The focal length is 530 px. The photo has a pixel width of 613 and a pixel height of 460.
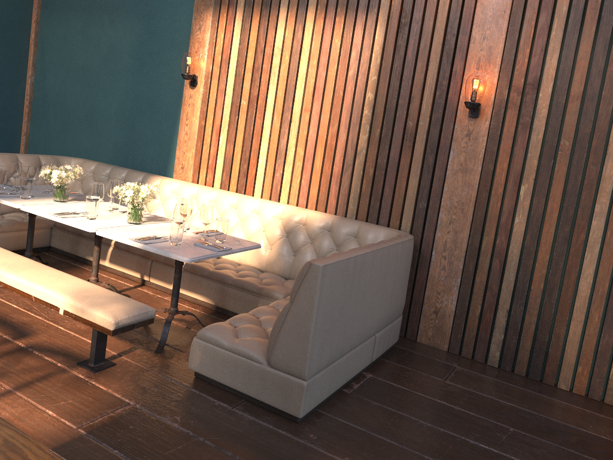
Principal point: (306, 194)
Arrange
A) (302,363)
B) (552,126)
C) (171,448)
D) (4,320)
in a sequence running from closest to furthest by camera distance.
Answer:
(171,448), (302,363), (4,320), (552,126)

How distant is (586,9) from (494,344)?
2.44 metres

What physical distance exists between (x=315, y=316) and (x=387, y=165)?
1.97 m

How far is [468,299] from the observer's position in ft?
13.1

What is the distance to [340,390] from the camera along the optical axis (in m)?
3.17

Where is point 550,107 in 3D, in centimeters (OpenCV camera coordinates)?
(172, -61, 374)

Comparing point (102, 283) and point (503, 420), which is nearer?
point (503, 420)

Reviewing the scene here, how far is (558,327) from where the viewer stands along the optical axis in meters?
3.69

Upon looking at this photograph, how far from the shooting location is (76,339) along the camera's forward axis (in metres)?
3.33

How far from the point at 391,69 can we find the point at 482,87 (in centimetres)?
80

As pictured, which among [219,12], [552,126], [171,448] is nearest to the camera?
[171,448]

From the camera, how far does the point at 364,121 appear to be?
4.36 metres

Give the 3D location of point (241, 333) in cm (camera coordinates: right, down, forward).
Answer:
(-37, 81, 306)

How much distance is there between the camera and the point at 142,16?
5649 mm

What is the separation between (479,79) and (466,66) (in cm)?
26

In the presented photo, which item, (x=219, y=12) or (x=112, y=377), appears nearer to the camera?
(x=112, y=377)

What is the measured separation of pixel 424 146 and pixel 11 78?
16.8 ft

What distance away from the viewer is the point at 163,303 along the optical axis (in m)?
4.20

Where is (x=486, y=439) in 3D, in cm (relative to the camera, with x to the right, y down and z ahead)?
(98, 133, 287)

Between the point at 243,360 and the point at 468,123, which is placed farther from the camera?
the point at 468,123

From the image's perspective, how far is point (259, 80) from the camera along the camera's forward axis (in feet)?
16.0

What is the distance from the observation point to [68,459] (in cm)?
221

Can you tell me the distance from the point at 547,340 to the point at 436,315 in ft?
2.62
